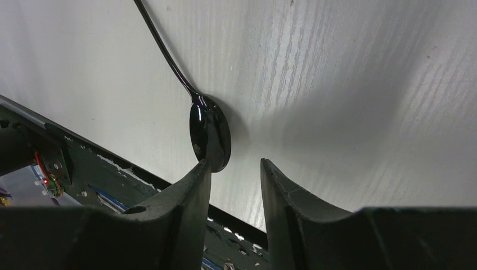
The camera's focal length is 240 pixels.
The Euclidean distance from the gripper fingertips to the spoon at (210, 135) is 3 cm.
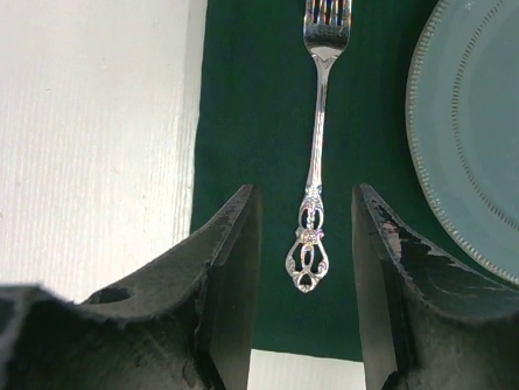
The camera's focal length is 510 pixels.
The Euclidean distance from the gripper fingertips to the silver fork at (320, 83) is 16 cm.
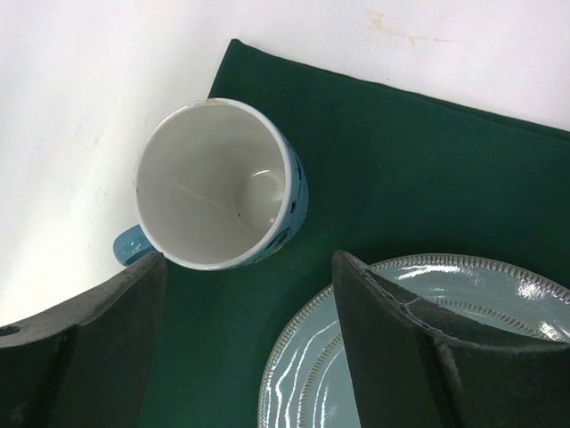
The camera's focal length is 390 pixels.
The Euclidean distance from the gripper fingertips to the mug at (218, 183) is 11 cm.
